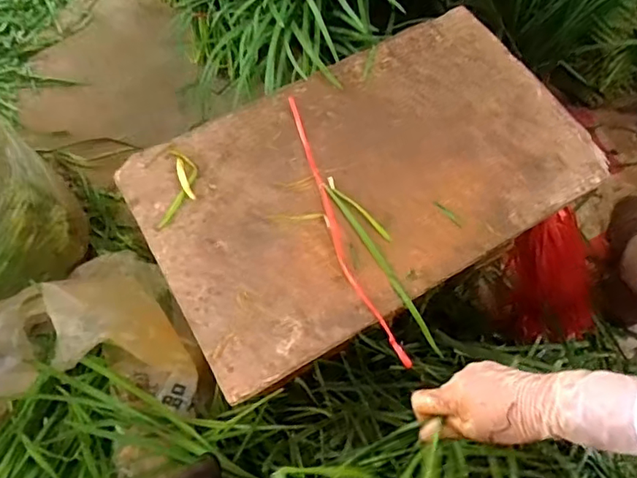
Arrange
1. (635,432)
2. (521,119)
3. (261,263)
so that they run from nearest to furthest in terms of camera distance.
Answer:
1. (635,432)
2. (261,263)
3. (521,119)

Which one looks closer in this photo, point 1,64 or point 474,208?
point 474,208

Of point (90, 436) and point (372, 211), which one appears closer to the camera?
point (372, 211)

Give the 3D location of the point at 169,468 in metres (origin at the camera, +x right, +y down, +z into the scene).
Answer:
(-0.178, 0.274, 0.663)

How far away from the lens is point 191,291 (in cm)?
53.9

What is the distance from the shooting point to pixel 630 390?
1.297 ft

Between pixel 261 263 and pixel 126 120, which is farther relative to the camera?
pixel 126 120

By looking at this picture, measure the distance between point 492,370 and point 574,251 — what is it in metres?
0.227

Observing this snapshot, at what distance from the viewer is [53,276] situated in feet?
2.728

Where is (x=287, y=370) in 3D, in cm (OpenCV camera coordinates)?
(-2.8, 12.1, 50.9)

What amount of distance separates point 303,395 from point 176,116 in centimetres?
59.3

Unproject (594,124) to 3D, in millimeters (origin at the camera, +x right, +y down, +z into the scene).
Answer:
(508, -210, 983)

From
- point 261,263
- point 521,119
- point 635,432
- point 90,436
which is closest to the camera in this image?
point 635,432

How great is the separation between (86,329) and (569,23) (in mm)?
759

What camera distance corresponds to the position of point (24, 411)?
2.411 feet

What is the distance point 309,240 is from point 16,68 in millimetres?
902

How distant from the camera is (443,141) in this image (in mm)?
611

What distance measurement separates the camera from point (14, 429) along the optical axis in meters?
0.727

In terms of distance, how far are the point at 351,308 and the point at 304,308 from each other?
0.045m

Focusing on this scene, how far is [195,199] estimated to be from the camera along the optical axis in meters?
0.586

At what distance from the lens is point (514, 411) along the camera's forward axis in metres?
0.443

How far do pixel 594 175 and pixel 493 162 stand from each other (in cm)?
11.0

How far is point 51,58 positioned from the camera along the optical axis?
45.43 inches
